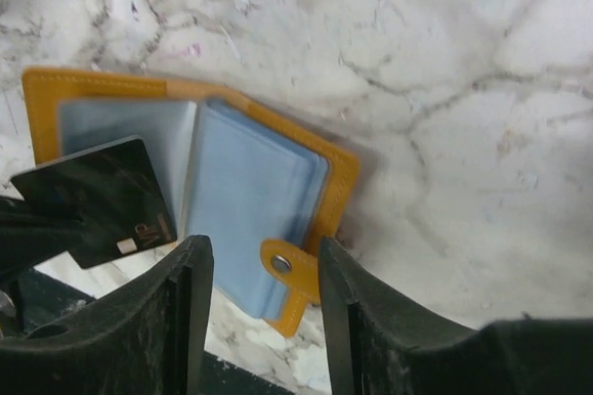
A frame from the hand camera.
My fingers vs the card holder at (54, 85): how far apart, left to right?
0.087 metres to the left

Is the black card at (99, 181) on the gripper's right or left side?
Left

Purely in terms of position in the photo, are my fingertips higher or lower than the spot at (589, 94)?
Lower

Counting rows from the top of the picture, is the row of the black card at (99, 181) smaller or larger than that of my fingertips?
Smaller

